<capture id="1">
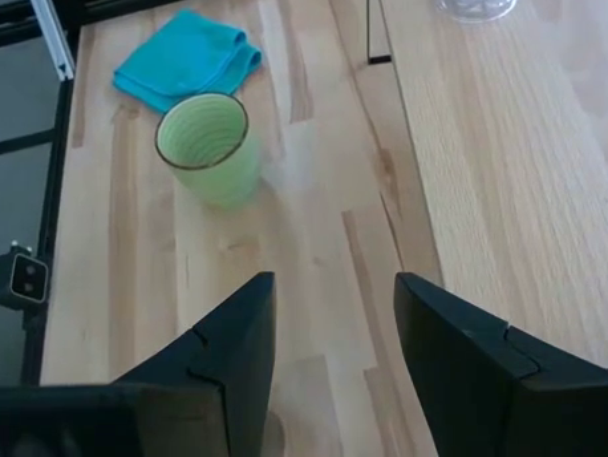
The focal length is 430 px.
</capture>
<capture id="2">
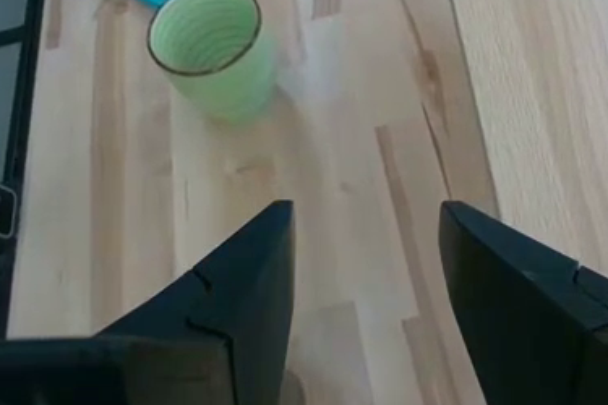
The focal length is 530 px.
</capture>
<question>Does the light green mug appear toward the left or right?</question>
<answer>Left.</answer>
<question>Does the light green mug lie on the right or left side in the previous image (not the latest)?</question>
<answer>Left.</answer>
